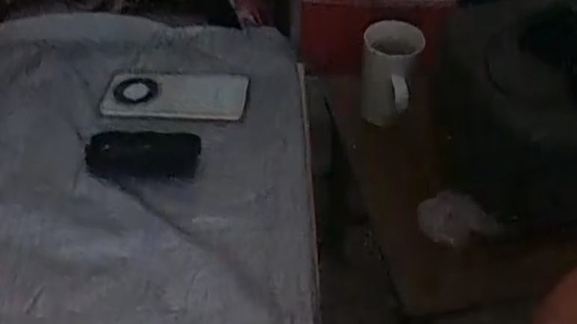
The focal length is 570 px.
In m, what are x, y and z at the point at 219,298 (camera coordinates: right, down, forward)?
(-0.058, 0.114, 0.477)

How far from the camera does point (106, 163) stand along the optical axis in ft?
1.784

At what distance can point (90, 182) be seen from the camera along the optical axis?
53.6 centimetres

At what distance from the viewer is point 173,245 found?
1.658ft

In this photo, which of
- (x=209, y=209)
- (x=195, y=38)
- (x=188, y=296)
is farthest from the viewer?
(x=195, y=38)

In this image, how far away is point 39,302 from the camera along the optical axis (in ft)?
1.535

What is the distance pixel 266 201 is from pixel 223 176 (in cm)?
5.0

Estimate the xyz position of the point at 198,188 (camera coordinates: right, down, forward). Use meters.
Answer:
(-0.086, 0.025, 0.547)

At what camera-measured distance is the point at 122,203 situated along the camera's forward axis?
523mm

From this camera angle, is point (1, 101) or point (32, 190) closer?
point (32, 190)

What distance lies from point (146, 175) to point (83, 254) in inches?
3.64

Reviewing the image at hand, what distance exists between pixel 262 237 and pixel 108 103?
24.6 centimetres

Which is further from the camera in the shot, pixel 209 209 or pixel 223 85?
pixel 223 85

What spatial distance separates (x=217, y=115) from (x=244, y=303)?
22.9 cm

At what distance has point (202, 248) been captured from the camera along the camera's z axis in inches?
20.05

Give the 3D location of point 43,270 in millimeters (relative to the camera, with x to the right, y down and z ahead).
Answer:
(-210, 93, 490)

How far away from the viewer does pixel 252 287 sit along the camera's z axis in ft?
1.596

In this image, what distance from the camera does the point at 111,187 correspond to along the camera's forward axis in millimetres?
532

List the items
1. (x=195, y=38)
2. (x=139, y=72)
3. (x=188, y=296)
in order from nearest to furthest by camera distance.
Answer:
(x=188, y=296), (x=139, y=72), (x=195, y=38)

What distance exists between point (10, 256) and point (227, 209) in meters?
0.193

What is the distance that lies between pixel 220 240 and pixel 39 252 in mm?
159

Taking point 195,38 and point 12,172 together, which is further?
point 195,38

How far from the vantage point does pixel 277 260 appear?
497 mm
